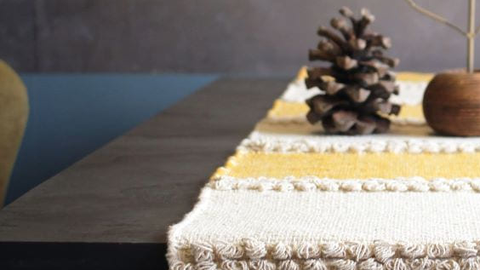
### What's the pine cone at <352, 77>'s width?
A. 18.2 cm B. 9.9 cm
B

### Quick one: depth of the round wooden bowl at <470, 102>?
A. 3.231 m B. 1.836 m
B

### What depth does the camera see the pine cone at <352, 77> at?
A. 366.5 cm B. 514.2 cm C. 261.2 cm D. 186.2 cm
D

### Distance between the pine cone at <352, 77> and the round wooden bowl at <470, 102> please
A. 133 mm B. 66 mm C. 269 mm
A

